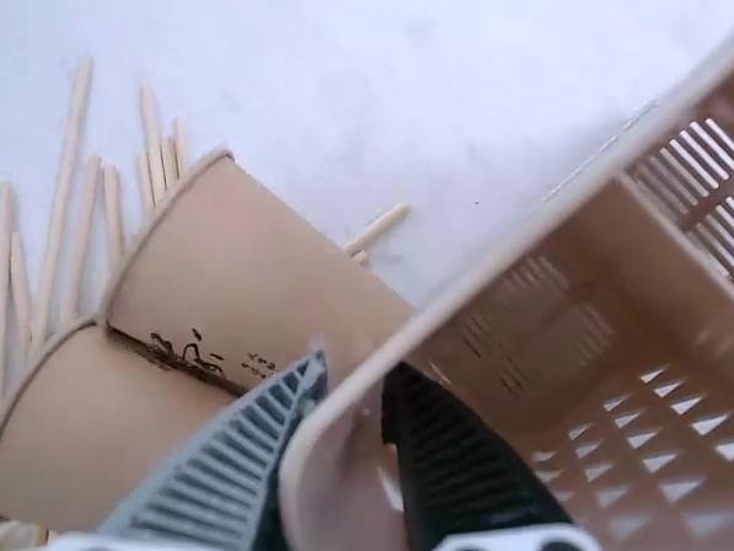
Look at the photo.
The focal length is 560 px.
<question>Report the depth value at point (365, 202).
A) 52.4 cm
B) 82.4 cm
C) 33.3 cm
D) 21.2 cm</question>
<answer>D) 21.2 cm</answer>
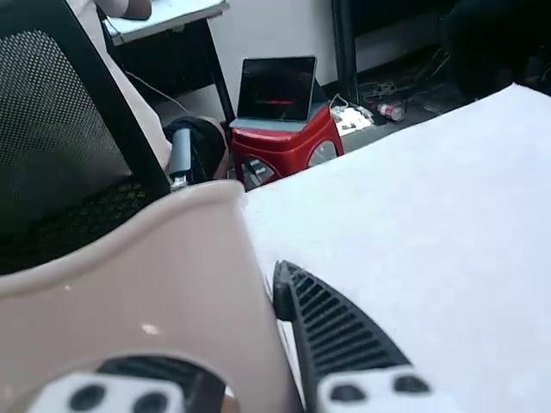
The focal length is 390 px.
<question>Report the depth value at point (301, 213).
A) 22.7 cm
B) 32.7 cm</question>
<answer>B) 32.7 cm</answer>
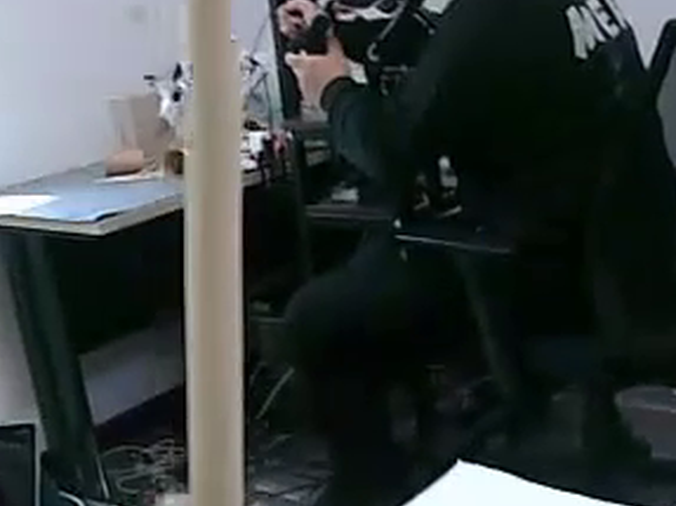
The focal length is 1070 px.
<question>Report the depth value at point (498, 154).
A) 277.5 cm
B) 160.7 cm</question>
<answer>B) 160.7 cm</answer>
